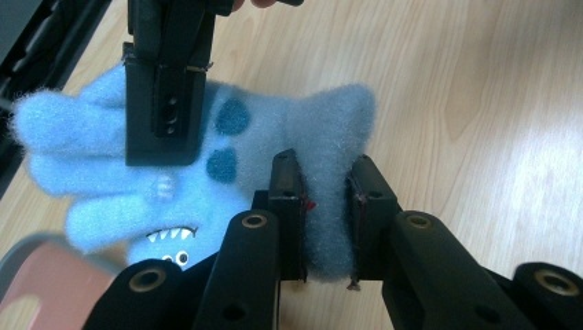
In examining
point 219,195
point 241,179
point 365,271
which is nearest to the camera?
point 365,271

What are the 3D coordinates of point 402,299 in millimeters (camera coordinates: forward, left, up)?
(65, -24, -29)

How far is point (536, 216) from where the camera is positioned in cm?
18.4

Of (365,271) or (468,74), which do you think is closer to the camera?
(365,271)

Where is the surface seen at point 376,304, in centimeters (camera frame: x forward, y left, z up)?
(19.9, -5.7, -9.3)

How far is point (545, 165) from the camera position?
0.19 meters

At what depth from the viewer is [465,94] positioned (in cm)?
22.2

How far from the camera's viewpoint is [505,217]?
0.19 meters

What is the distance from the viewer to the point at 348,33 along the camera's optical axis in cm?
27.5

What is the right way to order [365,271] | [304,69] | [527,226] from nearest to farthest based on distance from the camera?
[365,271] < [527,226] < [304,69]

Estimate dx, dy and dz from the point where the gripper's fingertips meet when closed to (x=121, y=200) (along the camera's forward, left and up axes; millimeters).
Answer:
(4, 77, -6)

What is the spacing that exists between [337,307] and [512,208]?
0.13m

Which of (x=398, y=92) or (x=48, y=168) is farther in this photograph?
(x=398, y=92)

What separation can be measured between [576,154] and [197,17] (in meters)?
0.23

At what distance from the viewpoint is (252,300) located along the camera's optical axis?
0.05 meters

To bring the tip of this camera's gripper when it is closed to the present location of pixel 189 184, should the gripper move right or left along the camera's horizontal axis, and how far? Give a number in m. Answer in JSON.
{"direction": "left", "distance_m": 0.051}

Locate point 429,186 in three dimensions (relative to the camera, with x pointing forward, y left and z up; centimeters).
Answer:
(21.1, -9.8, -1.5)

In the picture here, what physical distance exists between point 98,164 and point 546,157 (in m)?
0.25

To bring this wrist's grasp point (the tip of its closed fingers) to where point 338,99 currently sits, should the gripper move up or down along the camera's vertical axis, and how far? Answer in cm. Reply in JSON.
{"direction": "up", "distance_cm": 2.7}

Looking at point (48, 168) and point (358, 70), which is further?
point (358, 70)

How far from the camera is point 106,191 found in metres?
0.12

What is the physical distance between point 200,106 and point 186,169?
28mm

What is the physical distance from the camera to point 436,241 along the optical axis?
0.06m

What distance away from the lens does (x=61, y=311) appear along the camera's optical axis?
0.24 metres

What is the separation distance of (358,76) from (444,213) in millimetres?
132

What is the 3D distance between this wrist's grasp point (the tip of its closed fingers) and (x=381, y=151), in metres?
0.13
